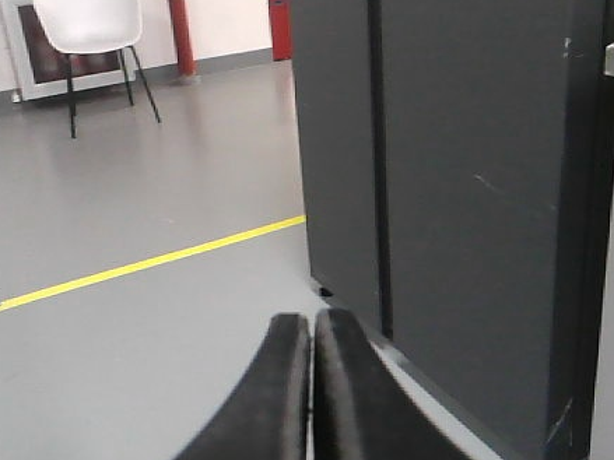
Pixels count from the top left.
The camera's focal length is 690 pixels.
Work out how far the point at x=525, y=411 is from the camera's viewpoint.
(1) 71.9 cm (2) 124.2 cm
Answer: 2
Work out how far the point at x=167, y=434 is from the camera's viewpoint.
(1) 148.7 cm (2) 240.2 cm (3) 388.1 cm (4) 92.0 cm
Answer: 1
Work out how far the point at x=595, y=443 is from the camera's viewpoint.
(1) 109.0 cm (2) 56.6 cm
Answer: 1
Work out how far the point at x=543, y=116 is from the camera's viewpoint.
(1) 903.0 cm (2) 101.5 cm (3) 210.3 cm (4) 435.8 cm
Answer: 2
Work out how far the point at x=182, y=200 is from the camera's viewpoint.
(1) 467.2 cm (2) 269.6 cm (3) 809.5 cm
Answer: 2
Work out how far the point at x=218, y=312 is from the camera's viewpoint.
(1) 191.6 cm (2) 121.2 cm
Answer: 1
